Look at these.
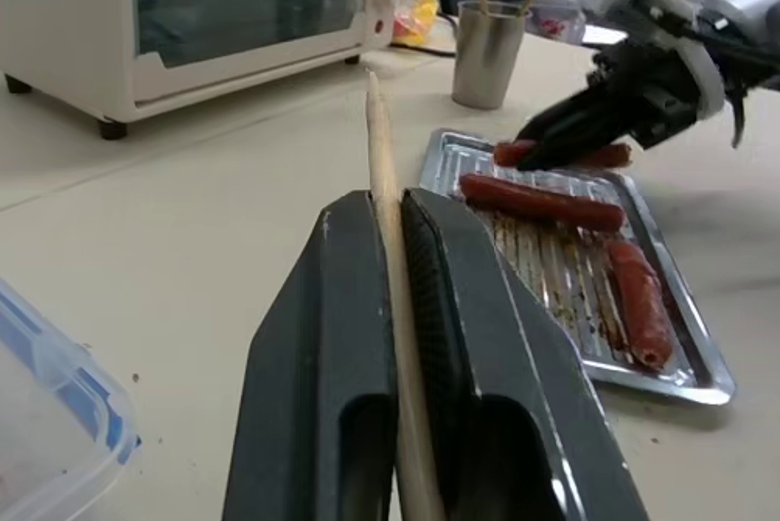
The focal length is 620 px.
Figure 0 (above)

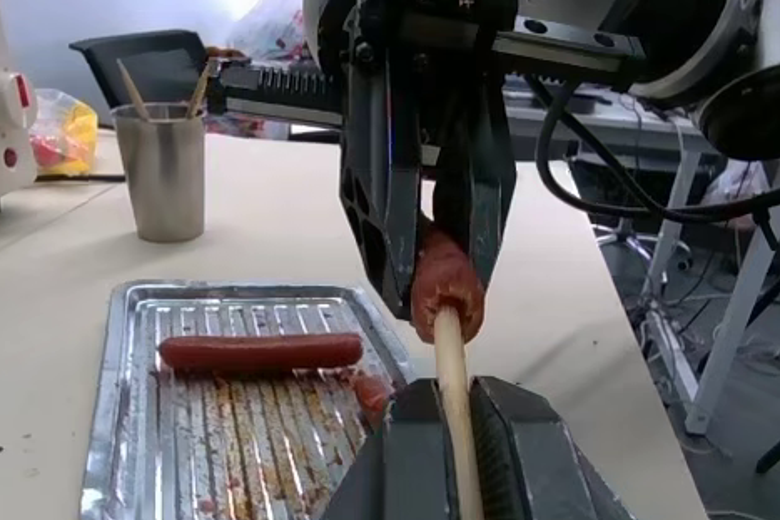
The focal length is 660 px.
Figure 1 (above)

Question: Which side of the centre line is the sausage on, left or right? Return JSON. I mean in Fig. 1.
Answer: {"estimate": "left"}

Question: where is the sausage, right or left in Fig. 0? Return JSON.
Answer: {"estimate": "right"}

